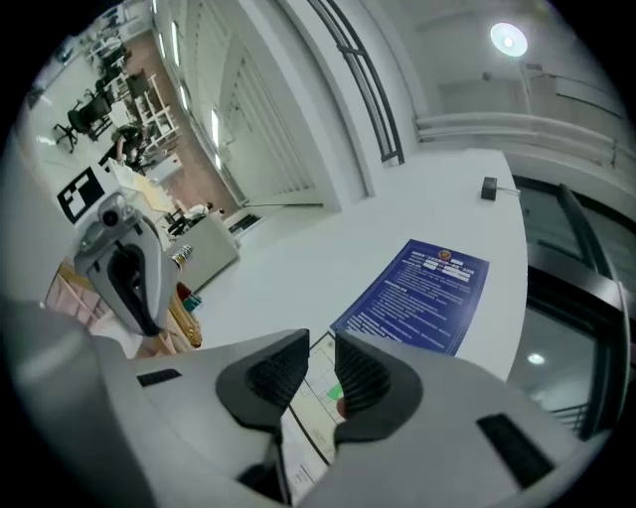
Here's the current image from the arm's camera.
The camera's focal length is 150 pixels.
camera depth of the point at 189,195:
4182 mm.
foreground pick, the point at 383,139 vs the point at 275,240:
The point at 275,240.
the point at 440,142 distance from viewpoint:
1770 mm.
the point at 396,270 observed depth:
476 mm.
